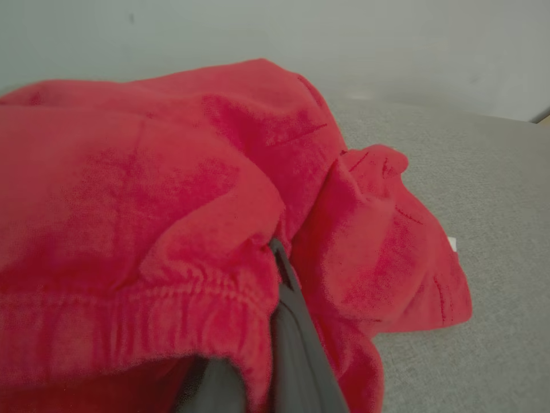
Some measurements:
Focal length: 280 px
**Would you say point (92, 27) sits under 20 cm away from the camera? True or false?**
False.

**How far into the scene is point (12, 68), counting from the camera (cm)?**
34.2 cm.

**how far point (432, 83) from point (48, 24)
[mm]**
583 mm.

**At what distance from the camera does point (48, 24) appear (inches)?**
12.5 in.

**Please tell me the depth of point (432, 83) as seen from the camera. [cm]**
52.6 cm.

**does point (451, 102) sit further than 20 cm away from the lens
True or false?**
True.

